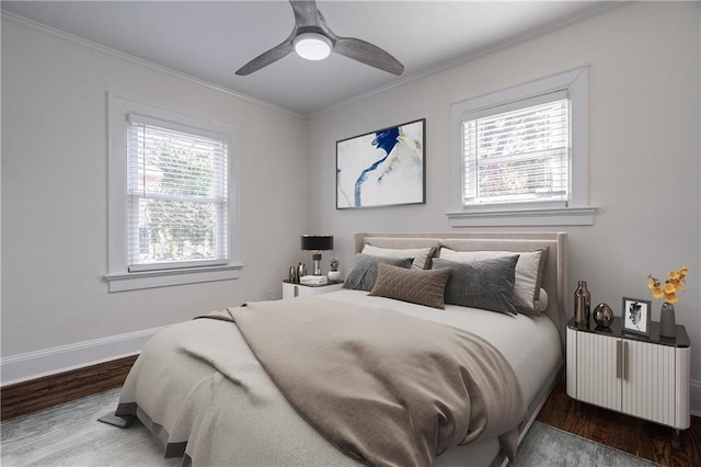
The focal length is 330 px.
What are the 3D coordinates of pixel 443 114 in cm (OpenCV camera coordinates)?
(92, -118, 331)

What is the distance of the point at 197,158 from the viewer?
3.65m

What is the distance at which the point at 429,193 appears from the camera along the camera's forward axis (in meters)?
3.43

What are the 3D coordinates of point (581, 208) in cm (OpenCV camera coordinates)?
(173, -19, 251)

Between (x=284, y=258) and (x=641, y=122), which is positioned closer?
(x=641, y=122)

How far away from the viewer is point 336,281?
13.0ft

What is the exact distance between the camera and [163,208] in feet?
11.2

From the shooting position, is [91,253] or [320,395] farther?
[91,253]

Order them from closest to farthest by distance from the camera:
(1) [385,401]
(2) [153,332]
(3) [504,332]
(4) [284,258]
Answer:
(1) [385,401] < (3) [504,332] < (2) [153,332] < (4) [284,258]

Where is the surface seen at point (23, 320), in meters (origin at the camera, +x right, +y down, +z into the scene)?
(-2.57, 0.68, 2.63)

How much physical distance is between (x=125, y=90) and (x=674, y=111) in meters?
4.36

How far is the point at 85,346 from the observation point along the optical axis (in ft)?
9.55

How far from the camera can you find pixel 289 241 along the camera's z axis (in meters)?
4.55

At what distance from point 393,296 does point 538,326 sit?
3.29 feet

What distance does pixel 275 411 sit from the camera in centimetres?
113

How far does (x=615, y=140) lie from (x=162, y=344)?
10.6 ft

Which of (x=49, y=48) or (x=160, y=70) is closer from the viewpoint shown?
(x=49, y=48)

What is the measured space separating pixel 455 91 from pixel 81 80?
3352 mm

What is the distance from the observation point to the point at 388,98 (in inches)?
148

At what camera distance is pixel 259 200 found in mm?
4184

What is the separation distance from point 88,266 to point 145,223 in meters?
0.60

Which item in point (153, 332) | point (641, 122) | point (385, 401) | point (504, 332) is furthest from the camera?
point (153, 332)

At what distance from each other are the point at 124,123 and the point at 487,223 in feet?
11.4
